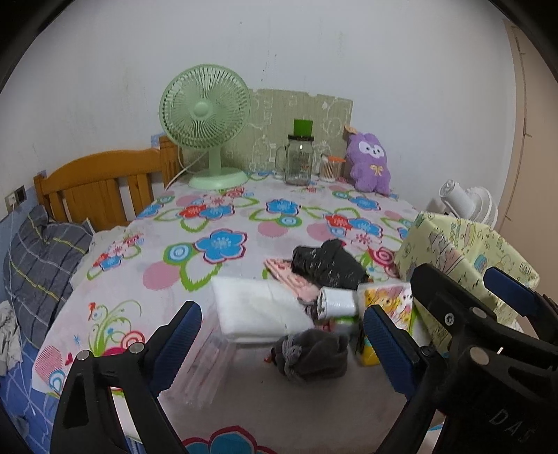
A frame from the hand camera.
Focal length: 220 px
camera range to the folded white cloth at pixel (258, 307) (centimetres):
18
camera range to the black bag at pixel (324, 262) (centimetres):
22
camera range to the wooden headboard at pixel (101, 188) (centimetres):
61
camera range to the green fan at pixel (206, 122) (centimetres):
40
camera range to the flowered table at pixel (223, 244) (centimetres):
32
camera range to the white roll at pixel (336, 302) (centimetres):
19
